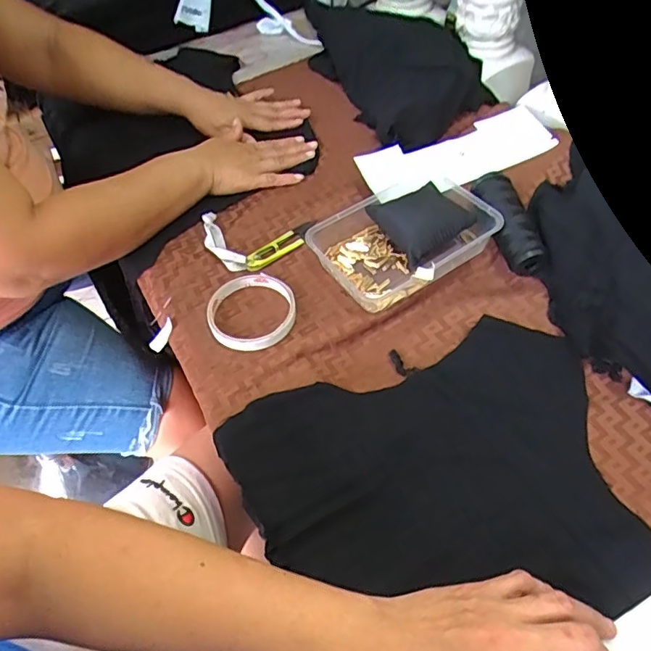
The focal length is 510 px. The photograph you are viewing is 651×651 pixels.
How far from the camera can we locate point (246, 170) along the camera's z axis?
0.613 m

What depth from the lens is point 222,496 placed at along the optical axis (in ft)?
1.814

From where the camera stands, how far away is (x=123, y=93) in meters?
0.715

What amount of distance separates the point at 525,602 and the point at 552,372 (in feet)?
0.661

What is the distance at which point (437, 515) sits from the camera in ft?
1.254

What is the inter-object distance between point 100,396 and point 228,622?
433mm

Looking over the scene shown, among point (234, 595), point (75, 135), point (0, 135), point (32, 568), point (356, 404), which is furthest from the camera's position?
point (75, 135)

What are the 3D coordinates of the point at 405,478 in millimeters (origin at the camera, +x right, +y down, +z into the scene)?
(63, 119, 398)

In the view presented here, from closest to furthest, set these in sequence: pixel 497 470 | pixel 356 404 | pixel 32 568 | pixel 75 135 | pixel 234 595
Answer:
pixel 32 568 < pixel 234 595 < pixel 497 470 < pixel 356 404 < pixel 75 135

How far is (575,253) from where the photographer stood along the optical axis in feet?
1.530

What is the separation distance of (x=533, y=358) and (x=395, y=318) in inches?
5.16

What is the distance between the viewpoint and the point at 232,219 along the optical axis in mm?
583

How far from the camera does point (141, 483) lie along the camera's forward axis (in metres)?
0.550

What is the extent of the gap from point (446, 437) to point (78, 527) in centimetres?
27.1

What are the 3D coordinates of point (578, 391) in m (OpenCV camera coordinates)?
(0.219, 0.058, 0.442)

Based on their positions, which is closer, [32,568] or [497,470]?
[32,568]

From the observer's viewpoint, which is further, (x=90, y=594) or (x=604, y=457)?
(x=604, y=457)

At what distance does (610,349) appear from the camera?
16.84 inches

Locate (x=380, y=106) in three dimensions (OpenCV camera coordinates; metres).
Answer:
(0.071, -0.282, 0.654)

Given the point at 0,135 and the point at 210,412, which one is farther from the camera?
the point at 0,135

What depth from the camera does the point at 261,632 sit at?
0.297 meters

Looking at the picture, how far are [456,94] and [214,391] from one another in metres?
0.482

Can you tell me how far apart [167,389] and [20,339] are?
0.188 metres
